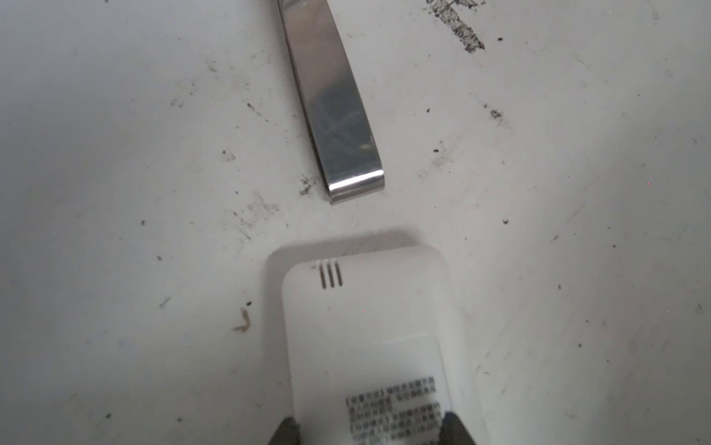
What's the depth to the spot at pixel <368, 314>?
It's 0.10 m away.
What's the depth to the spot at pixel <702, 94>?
It's 0.17 m away.
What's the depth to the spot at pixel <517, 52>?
It's 0.16 m away.
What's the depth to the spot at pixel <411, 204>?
It's 0.13 m away.
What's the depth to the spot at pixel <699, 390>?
It's 0.13 m away.
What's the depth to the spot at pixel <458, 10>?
It's 0.16 m away.
